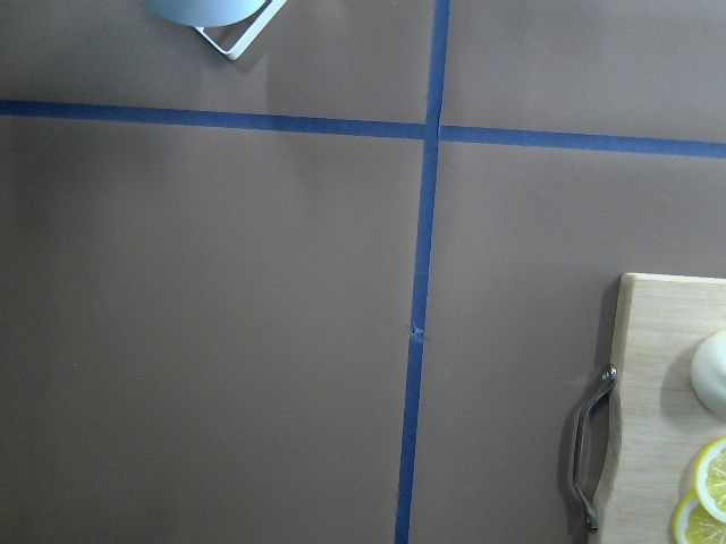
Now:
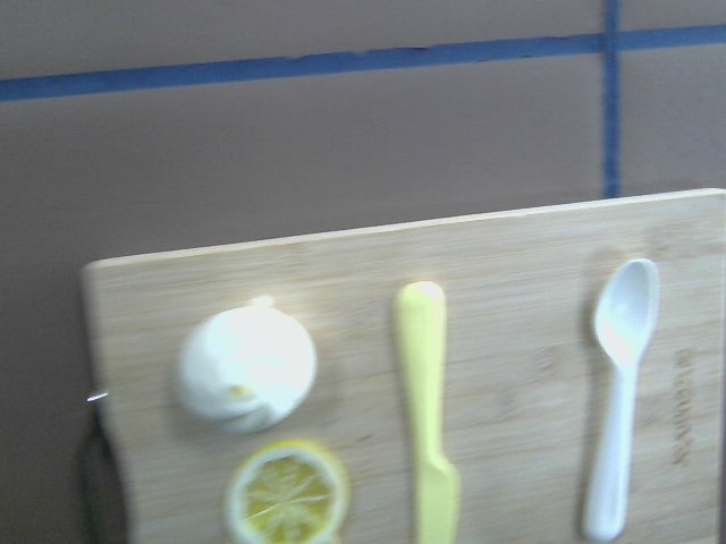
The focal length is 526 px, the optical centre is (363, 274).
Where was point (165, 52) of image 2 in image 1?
[707, 132]
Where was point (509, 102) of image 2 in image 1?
out of view
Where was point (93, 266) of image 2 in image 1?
[636, 278]
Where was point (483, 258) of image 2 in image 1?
out of view
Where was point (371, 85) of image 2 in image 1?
out of view
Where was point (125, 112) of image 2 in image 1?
[669, 171]
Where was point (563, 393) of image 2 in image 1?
out of view
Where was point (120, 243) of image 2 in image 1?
[643, 263]
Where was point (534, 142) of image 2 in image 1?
out of view
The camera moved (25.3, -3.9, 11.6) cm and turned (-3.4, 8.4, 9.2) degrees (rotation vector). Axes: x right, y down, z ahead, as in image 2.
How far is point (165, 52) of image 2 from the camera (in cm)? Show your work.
In image 1: (707, 132)
Lens distortion: small
Without the rotation = (707, 132) rotated by (3.4, -8.4, -9.2) degrees = (585, 66)
Parallax in x = 585 - 165 = 420 px
Pixels from centre = 585 - 363 = 222 px
Depth = (focal length · move right - pixels from centre · move ahead) / parallax = (526 · 25.3 - 222 · 11.6) / 420 = (13307.8 - 2575.2) / 420 = 10732.6 / 420 = 25.6 cm
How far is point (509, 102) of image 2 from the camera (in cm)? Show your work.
In image 1: out of view, so can't triangulate
Depth by eye ≈ 27.8 cm
